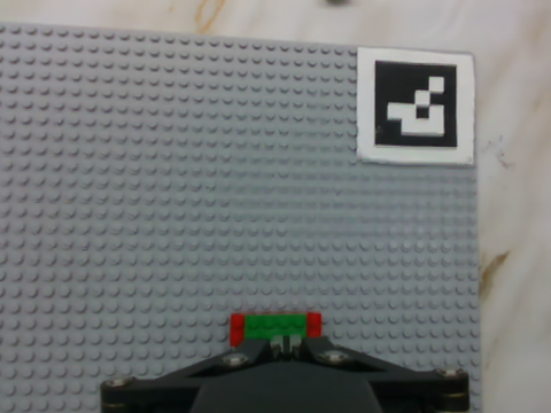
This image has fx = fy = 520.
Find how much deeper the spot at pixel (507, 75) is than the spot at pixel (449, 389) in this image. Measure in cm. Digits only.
19.0
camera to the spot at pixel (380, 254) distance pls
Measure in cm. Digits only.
29.3
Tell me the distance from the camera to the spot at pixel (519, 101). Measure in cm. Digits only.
31.2
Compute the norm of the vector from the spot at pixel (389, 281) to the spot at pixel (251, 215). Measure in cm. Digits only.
8.7
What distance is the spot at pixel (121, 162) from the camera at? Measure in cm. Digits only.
27.9
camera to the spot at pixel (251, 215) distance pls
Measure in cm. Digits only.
28.5
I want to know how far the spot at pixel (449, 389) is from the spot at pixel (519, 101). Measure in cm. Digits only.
24.2
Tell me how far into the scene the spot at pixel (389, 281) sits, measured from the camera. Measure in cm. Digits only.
29.2
